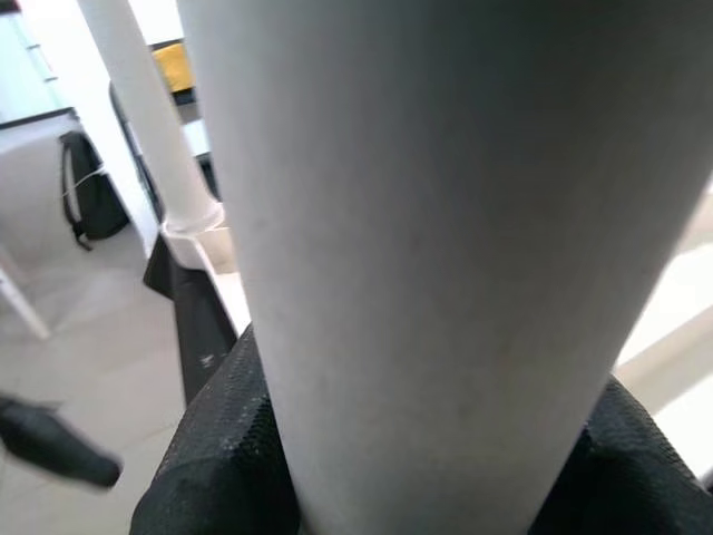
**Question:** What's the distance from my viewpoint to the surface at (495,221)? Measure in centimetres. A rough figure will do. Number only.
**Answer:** 4

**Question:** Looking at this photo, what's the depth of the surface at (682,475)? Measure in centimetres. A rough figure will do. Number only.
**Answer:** 6

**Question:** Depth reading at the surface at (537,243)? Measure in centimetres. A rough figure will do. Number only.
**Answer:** 4

